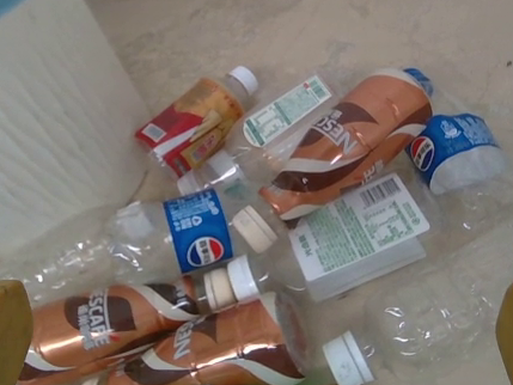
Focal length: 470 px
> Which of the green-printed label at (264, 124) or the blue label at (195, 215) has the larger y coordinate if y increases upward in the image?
the green-printed label
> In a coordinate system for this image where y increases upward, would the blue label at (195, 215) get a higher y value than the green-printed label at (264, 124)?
no
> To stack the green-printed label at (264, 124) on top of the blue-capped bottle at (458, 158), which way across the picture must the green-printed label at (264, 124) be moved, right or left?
right
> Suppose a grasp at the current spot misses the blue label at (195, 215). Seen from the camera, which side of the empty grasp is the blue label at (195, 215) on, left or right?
left
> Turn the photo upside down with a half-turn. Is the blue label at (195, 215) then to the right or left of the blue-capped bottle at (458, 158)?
right
